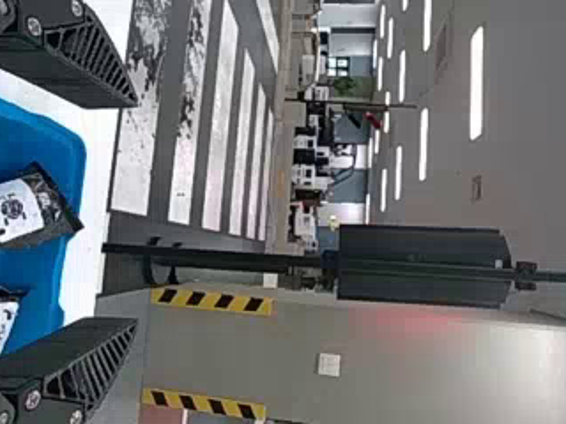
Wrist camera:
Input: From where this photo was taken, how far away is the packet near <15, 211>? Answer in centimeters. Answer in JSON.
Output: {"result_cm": 36.9}
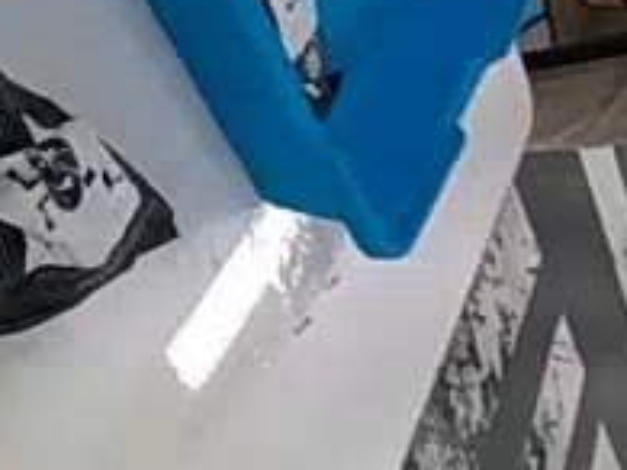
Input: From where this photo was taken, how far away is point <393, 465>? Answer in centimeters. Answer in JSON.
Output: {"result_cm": 45.8}
